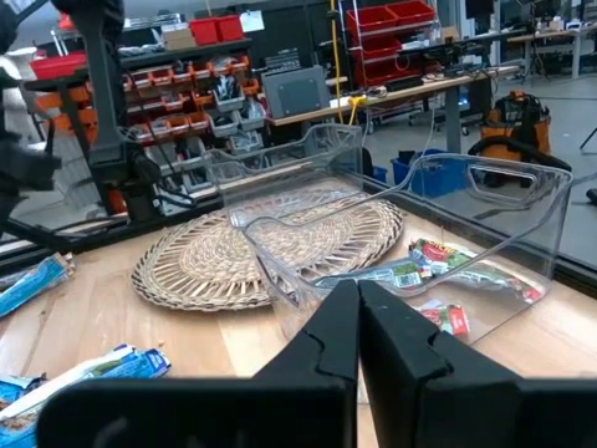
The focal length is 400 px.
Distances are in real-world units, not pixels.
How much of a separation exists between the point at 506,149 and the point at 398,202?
248.9 cm

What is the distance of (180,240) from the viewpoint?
0.642 m

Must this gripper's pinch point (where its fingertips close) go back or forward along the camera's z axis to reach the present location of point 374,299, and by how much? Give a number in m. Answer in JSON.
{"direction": "back", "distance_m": 0.017}

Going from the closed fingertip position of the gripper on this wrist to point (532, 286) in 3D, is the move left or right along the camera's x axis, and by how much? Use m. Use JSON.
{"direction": "right", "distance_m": 0.198}

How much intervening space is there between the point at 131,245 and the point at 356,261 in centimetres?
41.1

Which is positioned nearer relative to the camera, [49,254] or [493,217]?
[493,217]

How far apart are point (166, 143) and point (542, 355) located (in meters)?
2.482

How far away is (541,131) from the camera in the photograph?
103.13 inches

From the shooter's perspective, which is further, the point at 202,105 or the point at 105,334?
the point at 202,105

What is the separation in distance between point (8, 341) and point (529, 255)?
56.8 centimetres

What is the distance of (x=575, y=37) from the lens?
4.808 m

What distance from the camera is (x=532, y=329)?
314 mm

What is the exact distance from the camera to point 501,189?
1.351ft

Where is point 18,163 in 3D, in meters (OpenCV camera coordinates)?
(-0.316, -0.068, 0.470)

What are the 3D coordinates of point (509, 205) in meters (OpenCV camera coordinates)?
(0.217, -0.019, 0.403)

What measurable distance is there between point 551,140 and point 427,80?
1383 mm

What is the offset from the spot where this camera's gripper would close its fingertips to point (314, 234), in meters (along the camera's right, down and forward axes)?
(0.006, -0.005, 0.455)

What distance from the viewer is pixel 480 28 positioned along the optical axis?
4702 mm

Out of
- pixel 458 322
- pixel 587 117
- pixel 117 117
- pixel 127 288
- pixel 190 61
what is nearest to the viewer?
pixel 458 322

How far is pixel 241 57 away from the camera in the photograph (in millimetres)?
2464

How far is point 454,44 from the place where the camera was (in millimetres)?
3457

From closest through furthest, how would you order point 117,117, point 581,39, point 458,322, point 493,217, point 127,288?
point 458,322 → point 493,217 → point 127,288 → point 117,117 → point 581,39

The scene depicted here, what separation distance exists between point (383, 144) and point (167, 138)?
2.286 m

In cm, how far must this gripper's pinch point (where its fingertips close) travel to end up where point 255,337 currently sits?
29.5

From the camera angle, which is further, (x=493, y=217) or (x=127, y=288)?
(x=127, y=288)

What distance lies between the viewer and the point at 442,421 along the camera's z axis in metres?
0.051

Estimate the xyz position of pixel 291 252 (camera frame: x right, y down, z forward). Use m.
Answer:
(-0.008, 0.036, 0.526)
